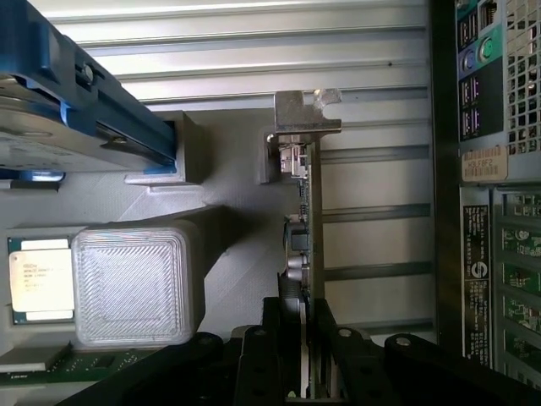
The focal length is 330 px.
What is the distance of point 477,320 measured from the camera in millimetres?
208

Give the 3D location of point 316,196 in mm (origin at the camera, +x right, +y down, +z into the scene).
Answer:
(20, -4, 143)

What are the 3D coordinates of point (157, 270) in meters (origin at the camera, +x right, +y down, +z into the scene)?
(-0.026, 0.015, 0.077)

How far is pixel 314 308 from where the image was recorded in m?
0.14

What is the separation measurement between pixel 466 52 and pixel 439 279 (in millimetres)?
138

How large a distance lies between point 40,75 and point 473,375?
12.4 centimetres

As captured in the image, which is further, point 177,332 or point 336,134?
point 336,134

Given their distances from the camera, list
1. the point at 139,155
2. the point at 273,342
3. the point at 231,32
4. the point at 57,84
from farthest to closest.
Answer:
the point at 231,32 > the point at 139,155 > the point at 273,342 > the point at 57,84

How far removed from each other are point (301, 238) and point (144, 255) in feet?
0.26

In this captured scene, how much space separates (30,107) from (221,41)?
165mm

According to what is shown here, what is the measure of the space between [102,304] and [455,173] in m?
0.21

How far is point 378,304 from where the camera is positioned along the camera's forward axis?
0.741 feet

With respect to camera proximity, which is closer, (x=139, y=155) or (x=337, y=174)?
(x=139, y=155)

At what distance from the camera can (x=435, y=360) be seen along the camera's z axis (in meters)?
0.09

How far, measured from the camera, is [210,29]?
0.722 ft

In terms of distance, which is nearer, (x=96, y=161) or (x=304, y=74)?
(x=96, y=161)

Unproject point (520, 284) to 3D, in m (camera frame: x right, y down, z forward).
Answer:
(0.156, 0.048, 0.205)

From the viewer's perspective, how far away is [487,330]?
0.21m

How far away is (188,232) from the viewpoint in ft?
0.27

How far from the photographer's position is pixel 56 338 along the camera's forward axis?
0.703 ft

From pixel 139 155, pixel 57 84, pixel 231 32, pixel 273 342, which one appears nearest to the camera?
pixel 57 84

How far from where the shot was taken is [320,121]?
12.3cm

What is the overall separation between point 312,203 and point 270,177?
0.05m
